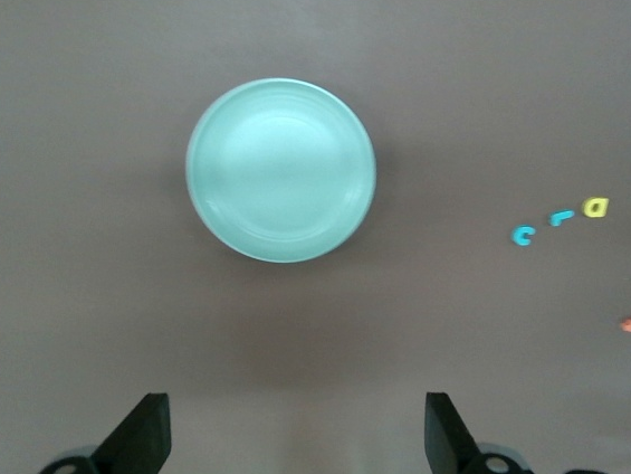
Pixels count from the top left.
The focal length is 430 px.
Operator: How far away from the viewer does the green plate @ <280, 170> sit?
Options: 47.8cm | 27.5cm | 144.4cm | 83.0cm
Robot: 47.8cm
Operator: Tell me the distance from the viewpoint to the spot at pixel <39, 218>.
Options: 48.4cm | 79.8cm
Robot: 48.4cm
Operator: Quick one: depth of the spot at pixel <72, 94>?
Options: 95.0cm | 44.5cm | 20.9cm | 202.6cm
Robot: 44.5cm
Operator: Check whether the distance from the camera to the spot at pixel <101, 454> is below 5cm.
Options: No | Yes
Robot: No
